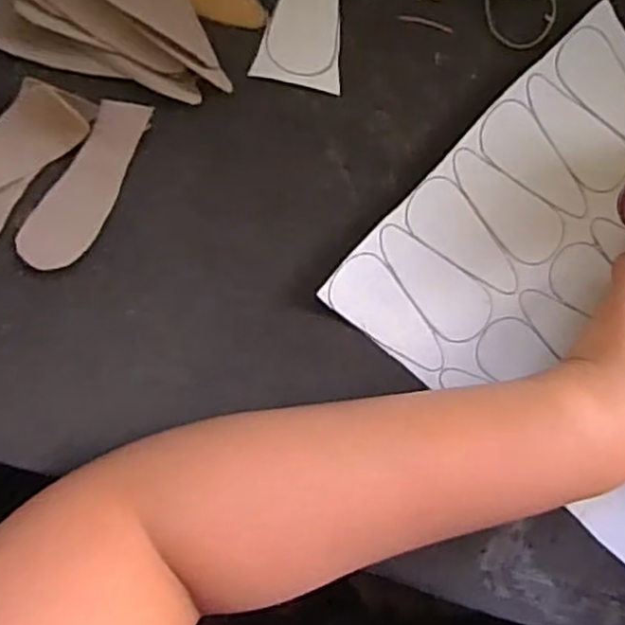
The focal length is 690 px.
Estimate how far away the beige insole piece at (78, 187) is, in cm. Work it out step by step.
Endpoints: (140, 105), (34, 269)
Physical size: about 8.9 cm
Size in pixels = sqrt((140 - 34)^2 + (269 - 105)^2) = 195 px
Distance = focal length * physical size / size in pixels = 690 * 8.9 / 195 = 31.5 cm
